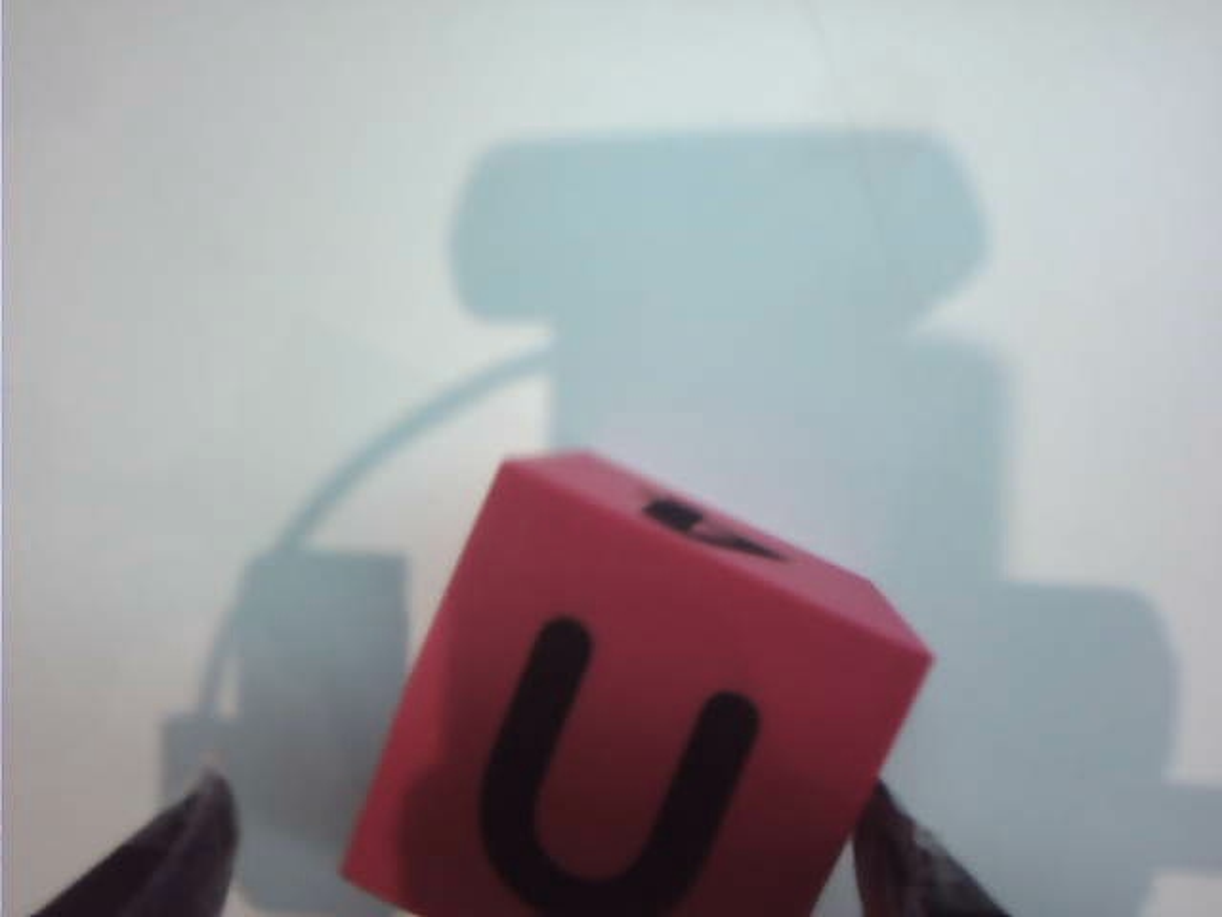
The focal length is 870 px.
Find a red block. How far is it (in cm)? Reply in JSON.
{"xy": [655, 698], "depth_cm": 9.1}
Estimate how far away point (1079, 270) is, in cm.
13.2
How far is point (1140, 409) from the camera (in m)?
0.131
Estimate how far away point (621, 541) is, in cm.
9.1
